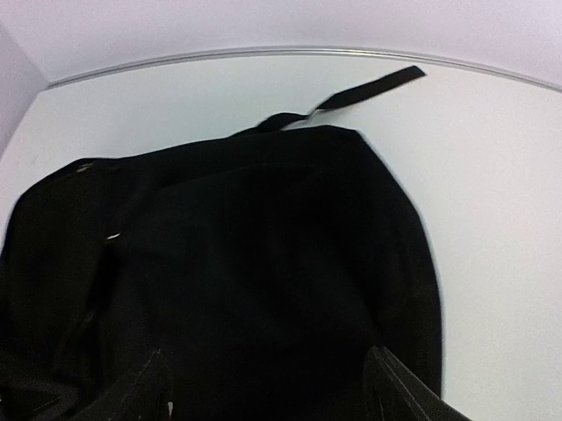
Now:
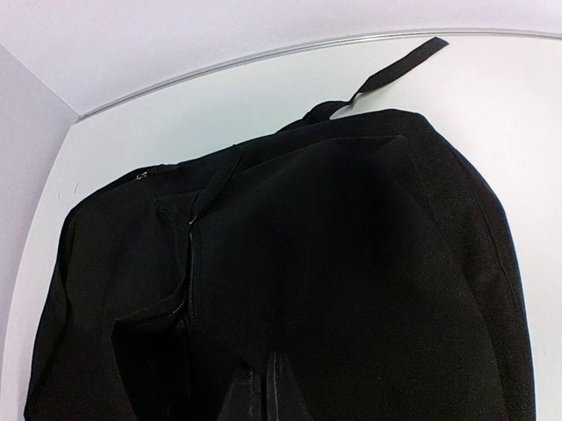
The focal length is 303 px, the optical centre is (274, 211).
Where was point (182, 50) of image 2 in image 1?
[159, 34]
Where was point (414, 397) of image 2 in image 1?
out of view
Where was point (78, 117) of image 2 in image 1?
[48, 84]
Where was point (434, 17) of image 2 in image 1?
[416, 44]
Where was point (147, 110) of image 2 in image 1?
[115, 91]
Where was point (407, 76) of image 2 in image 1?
[376, 100]
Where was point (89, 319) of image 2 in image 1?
[30, 300]
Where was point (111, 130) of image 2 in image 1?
[77, 105]
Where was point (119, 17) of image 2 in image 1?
out of view
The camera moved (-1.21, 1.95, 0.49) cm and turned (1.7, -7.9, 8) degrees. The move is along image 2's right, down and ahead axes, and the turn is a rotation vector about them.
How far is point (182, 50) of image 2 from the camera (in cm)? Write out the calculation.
Match in image 1: (159, 34)
Lens distortion: too large to triangulate
Estimated depth ~ 46.7 cm
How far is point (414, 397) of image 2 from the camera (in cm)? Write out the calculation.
Match in image 1: out of view, so can't triangulate
Estimated depth ~ 12.5 cm
